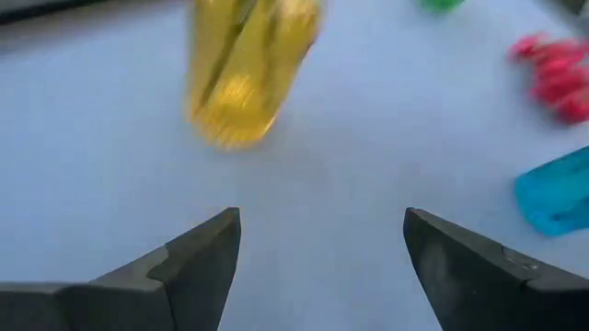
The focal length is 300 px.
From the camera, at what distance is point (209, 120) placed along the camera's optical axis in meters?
0.181

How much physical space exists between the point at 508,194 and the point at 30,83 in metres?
0.387

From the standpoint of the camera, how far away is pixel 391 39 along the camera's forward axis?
332 mm

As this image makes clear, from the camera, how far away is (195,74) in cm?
15.4

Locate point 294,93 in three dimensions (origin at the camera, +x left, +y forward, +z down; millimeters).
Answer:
(3, 250, -63)

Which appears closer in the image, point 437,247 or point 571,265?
point 437,247

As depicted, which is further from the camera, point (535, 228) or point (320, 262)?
point (535, 228)

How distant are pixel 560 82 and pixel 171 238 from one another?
1.513 feet

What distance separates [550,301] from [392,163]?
0.203 m

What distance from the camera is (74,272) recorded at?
0.488 ft

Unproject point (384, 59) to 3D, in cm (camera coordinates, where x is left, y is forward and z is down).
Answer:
(-9.1, 31.1, -11.5)

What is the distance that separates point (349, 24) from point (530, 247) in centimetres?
27.6

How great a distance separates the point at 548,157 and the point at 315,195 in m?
0.298

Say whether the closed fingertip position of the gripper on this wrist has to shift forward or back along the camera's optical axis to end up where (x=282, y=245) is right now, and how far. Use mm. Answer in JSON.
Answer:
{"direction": "forward", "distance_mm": 80}

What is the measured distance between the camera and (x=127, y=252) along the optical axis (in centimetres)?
16.0

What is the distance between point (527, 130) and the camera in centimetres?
34.2

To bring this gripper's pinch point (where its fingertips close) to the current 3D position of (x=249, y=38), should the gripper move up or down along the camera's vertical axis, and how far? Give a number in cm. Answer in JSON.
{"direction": "up", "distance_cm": 7.8}

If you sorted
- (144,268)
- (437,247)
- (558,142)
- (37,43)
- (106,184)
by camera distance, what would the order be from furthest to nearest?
(558,142)
(37,43)
(106,184)
(437,247)
(144,268)

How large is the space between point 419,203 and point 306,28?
165 mm

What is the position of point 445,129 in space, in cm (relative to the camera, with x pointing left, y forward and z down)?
(-14.7, 29.3, -3.9)

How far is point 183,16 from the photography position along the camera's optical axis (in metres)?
0.246

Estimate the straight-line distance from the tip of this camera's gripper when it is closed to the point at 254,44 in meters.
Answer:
0.087

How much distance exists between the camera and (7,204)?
152 mm

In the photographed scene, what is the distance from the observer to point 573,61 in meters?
0.387

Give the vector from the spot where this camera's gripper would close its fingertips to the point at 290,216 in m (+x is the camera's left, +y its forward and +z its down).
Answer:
(0.015, 0.090, 0.013)

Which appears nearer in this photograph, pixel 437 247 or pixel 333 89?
pixel 437 247

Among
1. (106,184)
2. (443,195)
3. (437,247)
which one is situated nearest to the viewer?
(437,247)
